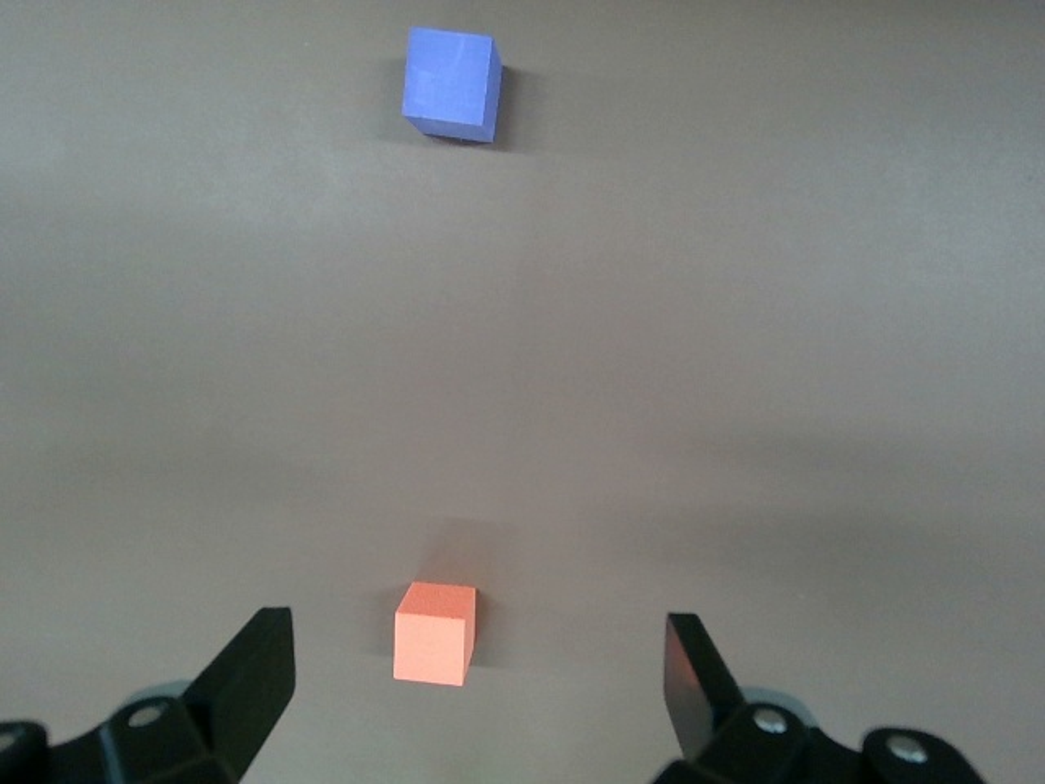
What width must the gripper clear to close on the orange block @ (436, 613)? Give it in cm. 6.7 centimeters.
